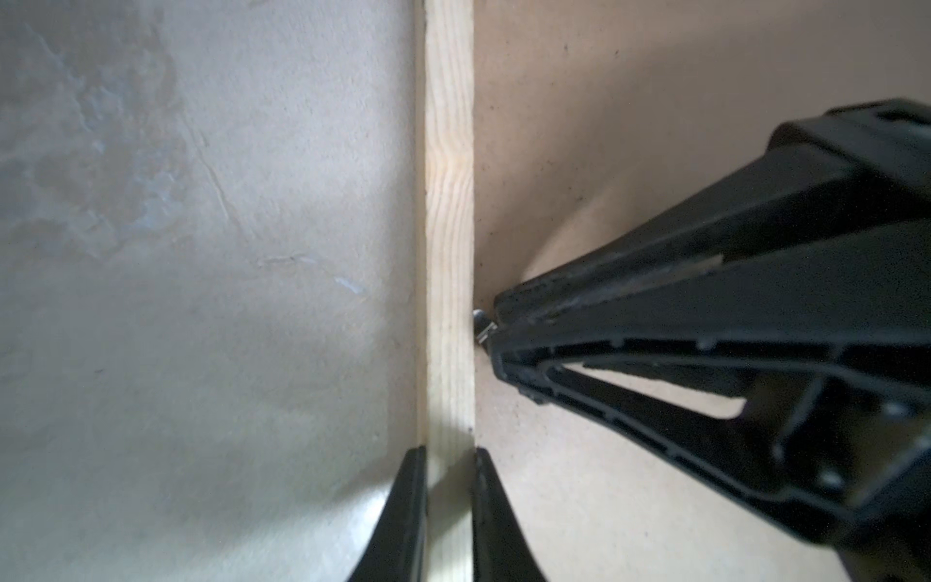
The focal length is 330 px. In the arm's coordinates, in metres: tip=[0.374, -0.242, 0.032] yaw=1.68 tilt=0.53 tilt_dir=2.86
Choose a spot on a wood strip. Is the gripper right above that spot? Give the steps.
Wood strip: pixel (438, 273)
Spot straight below the gripper: (436, 444)
Error right in the image ≈ -0.002 m
Error up in the image ≈ 0.054 m
Image right, in the arm's axes = (cos(yaw), sin(yaw)) = (cos(1.68), sin(1.68)) = (-0.109, 0.994)
Image up, in the arm's axes = (-sin(yaw), cos(yaw)) = (-0.994, -0.109)
Move = error right · image right + error up · image up = -0.002 · (-0.109, 0.994) + 0.054 · (-0.994, -0.109) = (-0.053, -0.008) m
Target = tip + move = (0.374, -0.242) + (-0.053, -0.008) = (0.321, -0.250) m
Distance to move = √((-0.053)² + (-0.008)²) = 0.054 m
Lined up (within 0.02 m)? 0.054 ≥ 0.02, so no
